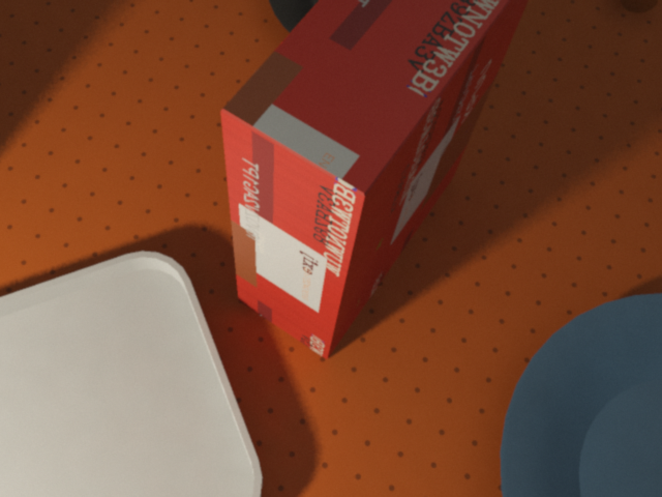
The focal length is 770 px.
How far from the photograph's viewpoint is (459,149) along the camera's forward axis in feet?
1.573

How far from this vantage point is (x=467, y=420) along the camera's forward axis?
0.467 metres

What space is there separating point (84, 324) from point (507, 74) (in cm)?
35.4

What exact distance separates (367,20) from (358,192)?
84 mm

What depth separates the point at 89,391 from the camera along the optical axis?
45.3 cm

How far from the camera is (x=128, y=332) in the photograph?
0.471m

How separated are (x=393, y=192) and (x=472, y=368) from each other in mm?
179

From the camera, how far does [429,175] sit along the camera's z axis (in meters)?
0.422

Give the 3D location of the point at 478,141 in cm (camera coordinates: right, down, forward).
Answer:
(10.5, -7.7, 55.5)

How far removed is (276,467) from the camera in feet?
1.464

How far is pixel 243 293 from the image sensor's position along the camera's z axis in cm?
47.0

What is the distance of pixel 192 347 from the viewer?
0.470m

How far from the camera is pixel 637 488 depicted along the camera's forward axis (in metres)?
0.453

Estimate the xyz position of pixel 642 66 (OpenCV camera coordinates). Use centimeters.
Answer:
(23.7, -13.8, 59.5)

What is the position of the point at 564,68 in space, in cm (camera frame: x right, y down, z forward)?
(17.6, -13.6, 58.9)

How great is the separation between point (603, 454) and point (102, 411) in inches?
11.69
